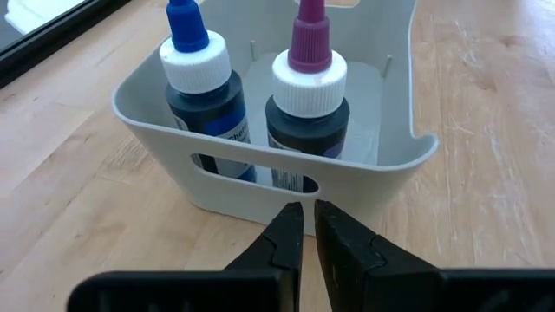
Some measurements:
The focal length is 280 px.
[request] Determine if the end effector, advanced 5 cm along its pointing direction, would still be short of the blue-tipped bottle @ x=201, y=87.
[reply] nope
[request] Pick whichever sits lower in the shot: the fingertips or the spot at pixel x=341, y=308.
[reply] the spot at pixel x=341, y=308
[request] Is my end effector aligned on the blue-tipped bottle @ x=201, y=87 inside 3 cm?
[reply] nope
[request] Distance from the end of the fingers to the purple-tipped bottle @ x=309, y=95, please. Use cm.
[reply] 4.3 cm
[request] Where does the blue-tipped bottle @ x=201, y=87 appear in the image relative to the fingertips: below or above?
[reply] above
